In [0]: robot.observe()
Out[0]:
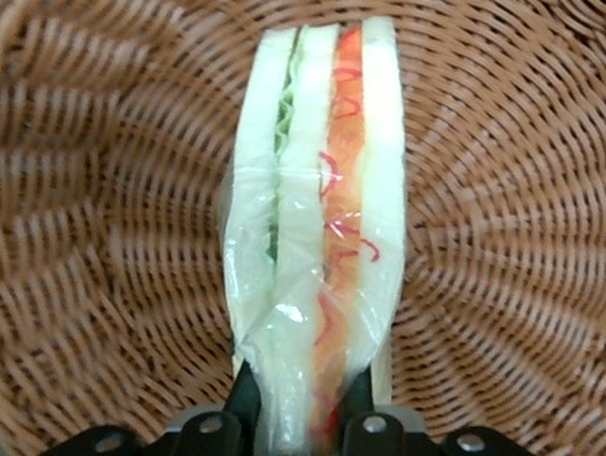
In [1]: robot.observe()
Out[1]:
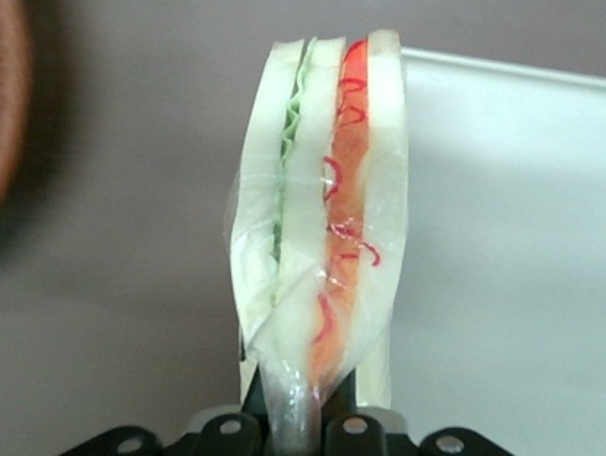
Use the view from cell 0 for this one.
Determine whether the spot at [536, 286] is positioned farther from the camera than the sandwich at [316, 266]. Yep
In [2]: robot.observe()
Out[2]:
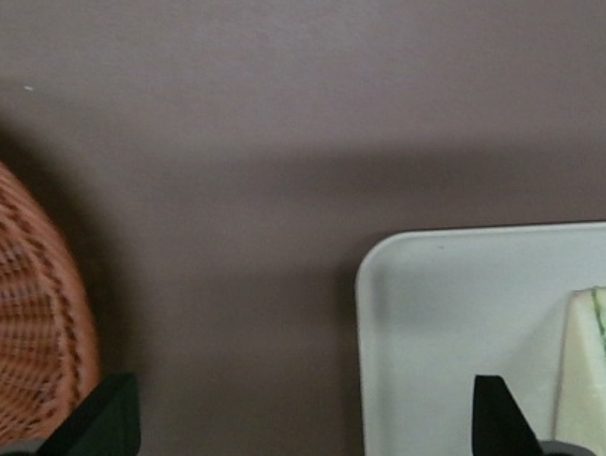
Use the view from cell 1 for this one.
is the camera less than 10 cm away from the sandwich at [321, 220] Nope
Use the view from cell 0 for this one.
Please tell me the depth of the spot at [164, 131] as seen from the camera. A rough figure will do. Approx. 23 cm
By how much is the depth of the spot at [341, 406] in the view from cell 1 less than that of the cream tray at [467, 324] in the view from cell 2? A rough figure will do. 22 cm
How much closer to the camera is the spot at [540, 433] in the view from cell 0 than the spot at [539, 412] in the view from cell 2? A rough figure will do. 13 cm
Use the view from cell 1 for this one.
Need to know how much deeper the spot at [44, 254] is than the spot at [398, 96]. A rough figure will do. Approx. 18 cm
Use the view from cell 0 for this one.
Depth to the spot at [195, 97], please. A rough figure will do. Approx. 22 cm
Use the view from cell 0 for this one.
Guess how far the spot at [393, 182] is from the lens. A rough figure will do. Approx. 15 cm
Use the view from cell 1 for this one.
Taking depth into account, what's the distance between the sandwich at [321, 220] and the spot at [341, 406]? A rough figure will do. Approx. 5 cm
